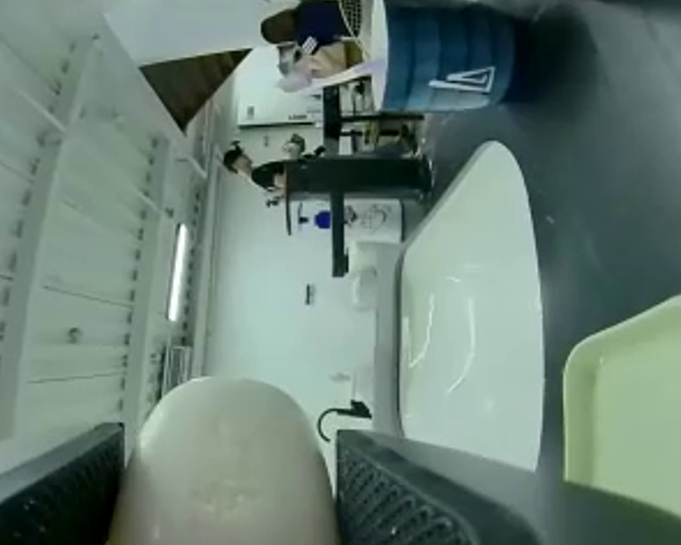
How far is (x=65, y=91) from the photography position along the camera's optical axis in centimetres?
188.6

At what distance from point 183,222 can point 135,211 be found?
98.6cm

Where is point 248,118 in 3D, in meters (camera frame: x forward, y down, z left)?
(4.976, -2.384, 1.325)

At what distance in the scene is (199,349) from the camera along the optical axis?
4485mm

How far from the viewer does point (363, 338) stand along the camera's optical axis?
4.942 meters

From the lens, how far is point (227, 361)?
4.673 metres

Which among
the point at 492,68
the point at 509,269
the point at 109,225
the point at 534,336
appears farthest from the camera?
the point at 109,225

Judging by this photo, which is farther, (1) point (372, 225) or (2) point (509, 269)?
(1) point (372, 225)

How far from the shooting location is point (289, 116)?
504.5 centimetres

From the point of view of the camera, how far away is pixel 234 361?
4.685m

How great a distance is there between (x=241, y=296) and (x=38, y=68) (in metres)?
3.768

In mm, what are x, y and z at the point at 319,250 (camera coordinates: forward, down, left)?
(5076, -315, 289)

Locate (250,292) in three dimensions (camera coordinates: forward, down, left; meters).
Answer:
(4.868, 0.286, 1.262)

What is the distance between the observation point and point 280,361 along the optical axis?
15.628 ft

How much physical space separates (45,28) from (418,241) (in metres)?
2.973

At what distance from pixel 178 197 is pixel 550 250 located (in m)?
4.579

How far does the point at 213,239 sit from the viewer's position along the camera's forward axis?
4871 millimetres

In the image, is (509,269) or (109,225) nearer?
(509,269)

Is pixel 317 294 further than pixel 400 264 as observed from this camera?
Yes

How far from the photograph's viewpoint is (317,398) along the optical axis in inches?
186.68

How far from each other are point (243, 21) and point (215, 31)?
0.263 m

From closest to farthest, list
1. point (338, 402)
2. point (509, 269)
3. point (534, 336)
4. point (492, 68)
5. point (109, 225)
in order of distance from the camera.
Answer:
point (492, 68) < point (534, 336) < point (509, 269) < point (109, 225) < point (338, 402)

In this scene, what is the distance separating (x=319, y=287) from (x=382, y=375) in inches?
168.95
